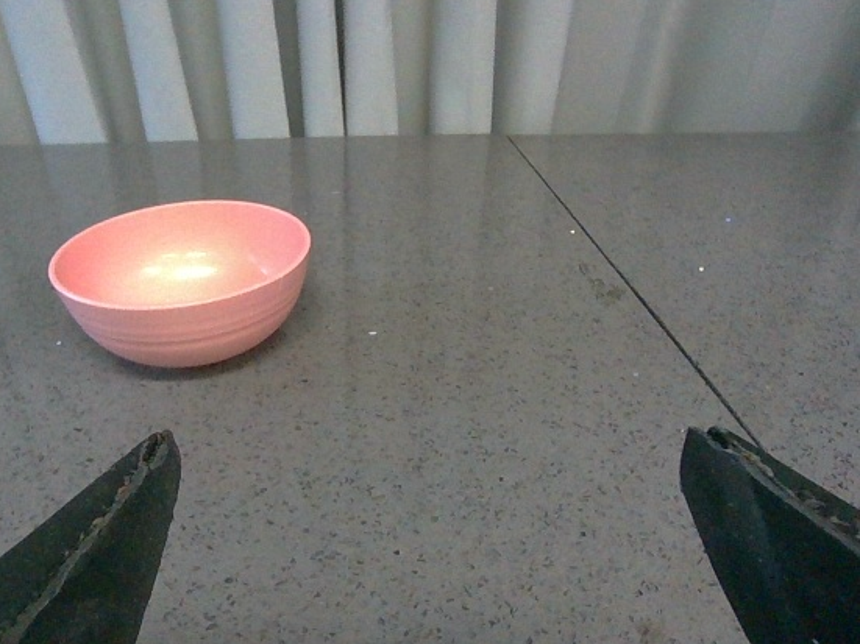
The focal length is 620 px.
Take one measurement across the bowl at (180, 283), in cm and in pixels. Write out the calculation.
True size ≈ 11.7 cm
Edges: (56, 292), (305, 277)
Size in the image = √((305 − 56)² + (292 − 277)²) = 249 px
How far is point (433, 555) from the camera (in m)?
0.23
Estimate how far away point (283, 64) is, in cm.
69.9
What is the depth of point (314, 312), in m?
0.38
